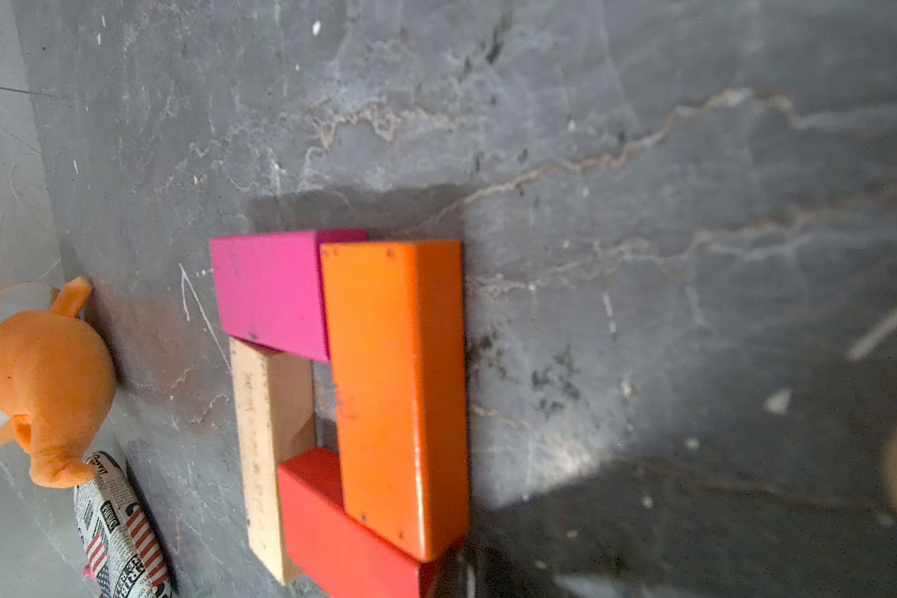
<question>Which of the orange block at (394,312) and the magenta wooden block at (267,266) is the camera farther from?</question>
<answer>The magenta wooden block</answer>
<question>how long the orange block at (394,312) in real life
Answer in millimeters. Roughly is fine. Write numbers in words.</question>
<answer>Sixty-one millimetres</answer>
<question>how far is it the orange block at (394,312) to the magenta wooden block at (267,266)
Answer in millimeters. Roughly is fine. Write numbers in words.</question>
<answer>Forty-nine millimetres</answer>
